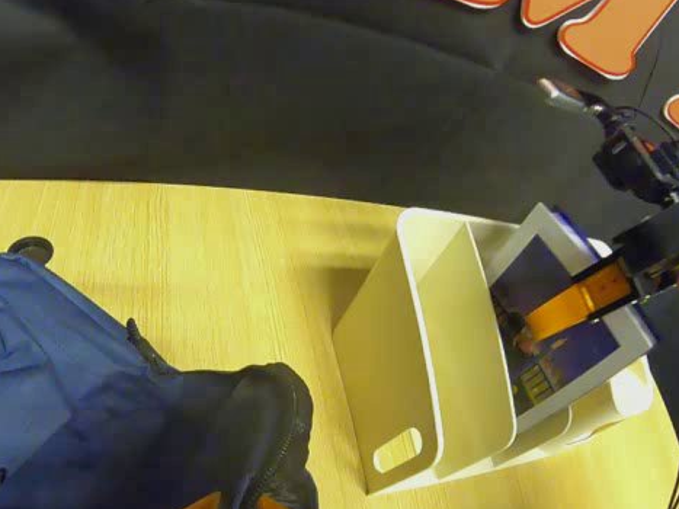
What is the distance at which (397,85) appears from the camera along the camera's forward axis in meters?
0.472

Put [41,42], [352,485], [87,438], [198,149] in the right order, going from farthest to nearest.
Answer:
1. [198,149]
2. [352,485]
3. [41,42]
4. [87,438]

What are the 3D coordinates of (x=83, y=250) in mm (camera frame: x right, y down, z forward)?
(-285, -11, 466)

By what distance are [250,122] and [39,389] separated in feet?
1.226

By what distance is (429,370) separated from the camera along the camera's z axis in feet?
1.148

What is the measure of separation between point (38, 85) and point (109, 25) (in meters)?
0.109

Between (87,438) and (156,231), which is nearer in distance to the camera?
(87,438)

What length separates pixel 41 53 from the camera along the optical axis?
1.079 feet

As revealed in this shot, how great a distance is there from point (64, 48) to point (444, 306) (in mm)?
467

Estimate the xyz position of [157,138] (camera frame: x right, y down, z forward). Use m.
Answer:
(-0.196, -0.154, 0.481)

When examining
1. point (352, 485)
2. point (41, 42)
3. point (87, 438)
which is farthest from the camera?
point (352, 485)

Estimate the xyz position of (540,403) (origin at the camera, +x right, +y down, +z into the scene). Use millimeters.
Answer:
(194, 146, 385)

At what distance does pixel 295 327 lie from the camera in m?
0.506

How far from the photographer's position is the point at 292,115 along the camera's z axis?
491mm

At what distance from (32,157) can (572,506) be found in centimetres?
83.8

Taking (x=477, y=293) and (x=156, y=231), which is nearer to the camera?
(x=477, y=293)

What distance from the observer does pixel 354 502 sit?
0.389 metres

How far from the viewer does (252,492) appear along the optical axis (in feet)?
0.408

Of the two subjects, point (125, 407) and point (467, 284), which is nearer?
point (125, 407)

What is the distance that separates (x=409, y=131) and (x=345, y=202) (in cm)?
17.2

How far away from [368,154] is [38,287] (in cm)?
42.8

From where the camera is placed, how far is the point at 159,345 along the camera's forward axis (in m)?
0.426

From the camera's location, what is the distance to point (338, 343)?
50.4 cm
